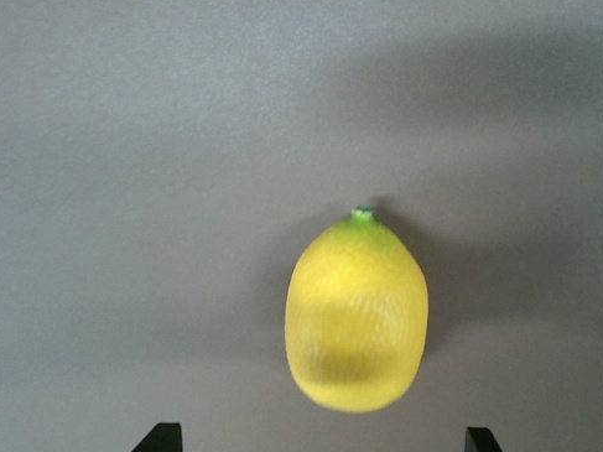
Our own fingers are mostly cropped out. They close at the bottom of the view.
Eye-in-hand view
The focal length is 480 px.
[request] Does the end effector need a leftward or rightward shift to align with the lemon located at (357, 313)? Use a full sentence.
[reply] Compared with the jaws, the lemon located at (357, 313) is off to the right.
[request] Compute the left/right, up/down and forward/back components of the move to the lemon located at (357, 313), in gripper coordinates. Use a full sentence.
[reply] In the end effector's own frame, reaching the lemon located at (357, 313) takes a move of 1.1 centimetres to the right, 4.3 centimetres up and 2.6 centimetres forward.
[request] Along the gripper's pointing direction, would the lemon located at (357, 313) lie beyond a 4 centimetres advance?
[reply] No.
